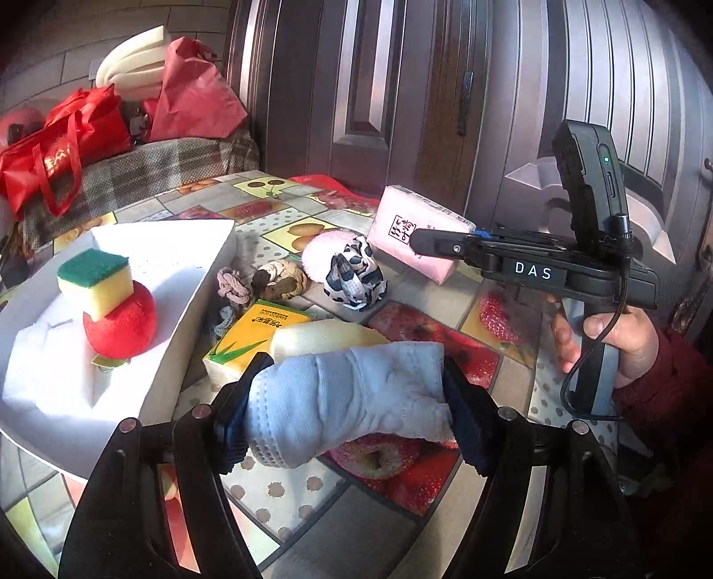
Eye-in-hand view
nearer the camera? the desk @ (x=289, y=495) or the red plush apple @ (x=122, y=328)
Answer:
The desk
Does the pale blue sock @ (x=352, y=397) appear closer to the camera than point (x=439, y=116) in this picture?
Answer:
Yep
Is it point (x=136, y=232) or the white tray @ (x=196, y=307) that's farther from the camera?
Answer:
Point (x=136, y=232)
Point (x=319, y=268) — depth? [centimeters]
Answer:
About 26.0 centimeters
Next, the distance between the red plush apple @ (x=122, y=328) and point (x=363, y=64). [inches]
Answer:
About 33.9 inches
